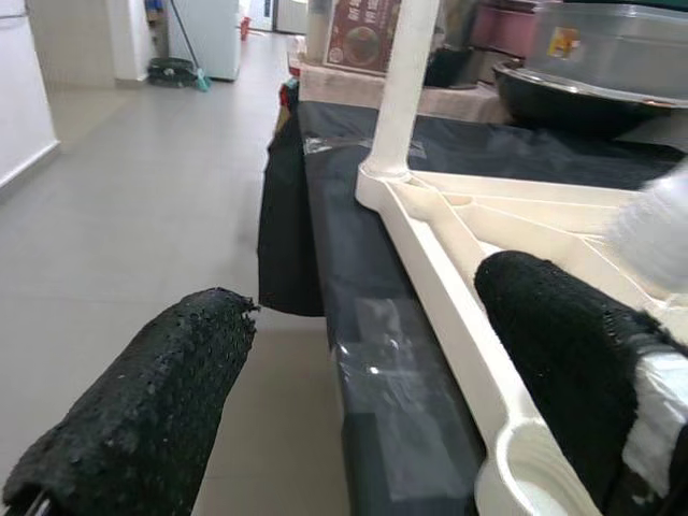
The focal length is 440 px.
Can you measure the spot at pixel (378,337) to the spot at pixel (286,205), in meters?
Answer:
About 0.571 m.
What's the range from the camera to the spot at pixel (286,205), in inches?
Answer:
About 32.6 in.
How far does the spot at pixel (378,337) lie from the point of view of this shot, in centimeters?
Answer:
About 29.7 cm.
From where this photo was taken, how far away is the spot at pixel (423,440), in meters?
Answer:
About 0.233 m.
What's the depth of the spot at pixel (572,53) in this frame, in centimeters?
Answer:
About 87.1 cm.
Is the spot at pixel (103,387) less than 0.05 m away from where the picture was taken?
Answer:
No.
